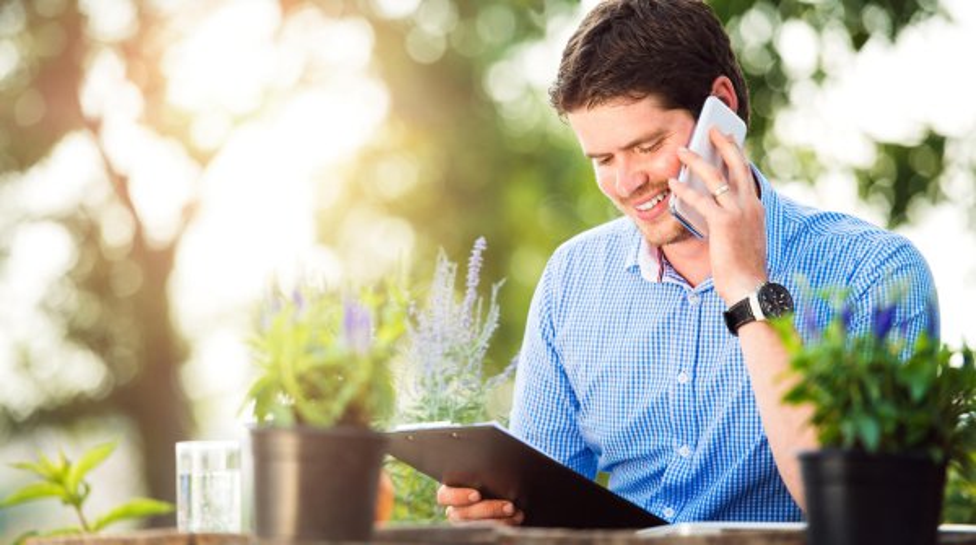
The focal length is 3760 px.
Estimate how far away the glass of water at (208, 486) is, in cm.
445.2
